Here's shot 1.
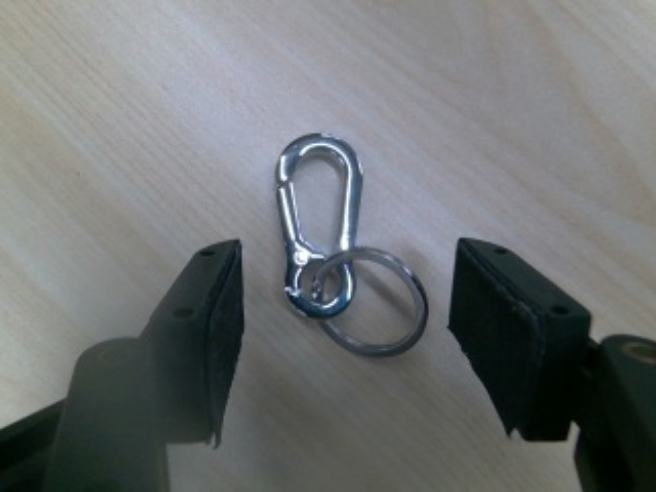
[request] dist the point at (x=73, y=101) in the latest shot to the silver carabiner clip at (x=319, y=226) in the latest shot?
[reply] Roughly 0.08 meters.
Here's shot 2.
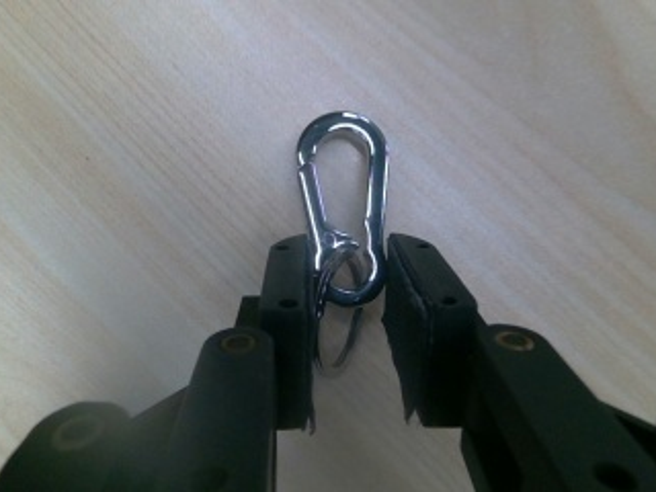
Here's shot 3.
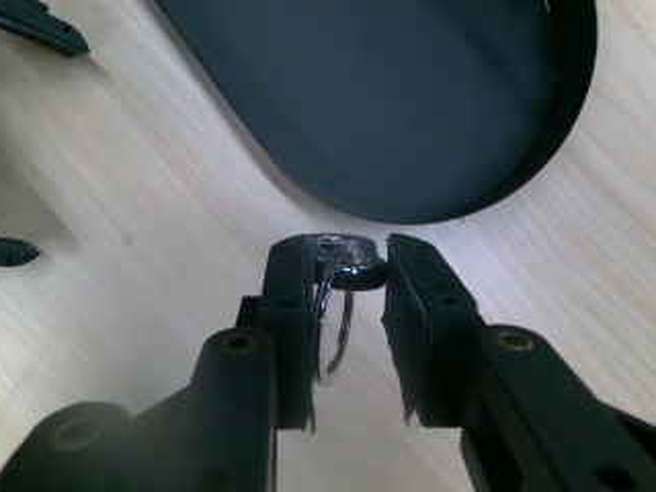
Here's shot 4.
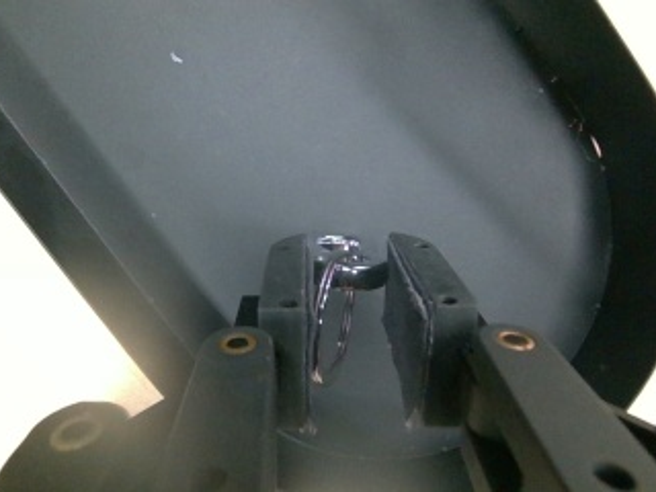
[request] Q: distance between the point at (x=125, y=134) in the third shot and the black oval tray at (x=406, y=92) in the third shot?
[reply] Just about 0.14 meters.
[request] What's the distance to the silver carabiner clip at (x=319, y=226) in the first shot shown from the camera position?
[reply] Depth: 0.12 meters.
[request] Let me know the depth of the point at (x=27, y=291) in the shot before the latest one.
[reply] It's about 0.21 meters away.
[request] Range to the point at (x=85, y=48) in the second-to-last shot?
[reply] 0.19 meters or so.
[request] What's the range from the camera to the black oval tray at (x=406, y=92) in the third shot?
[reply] About 0.21 meters.
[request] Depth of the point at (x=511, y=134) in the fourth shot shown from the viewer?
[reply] The point at (x=511, y=134) in the fourth shot shown sits about 0.15 meters away.
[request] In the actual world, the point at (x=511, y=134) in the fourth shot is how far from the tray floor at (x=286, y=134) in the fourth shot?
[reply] About 0.07 meters, straight-line.
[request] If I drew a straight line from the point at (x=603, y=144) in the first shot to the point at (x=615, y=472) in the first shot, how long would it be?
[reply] About 0.10 meters, straight-line.
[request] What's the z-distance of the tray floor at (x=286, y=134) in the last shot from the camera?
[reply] I'd say 0.14 meters.
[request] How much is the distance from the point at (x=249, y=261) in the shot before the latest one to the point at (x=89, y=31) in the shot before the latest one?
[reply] Around 0.13 meters.
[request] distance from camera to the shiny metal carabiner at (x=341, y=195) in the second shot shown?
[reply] 0.11 meters, roughly.
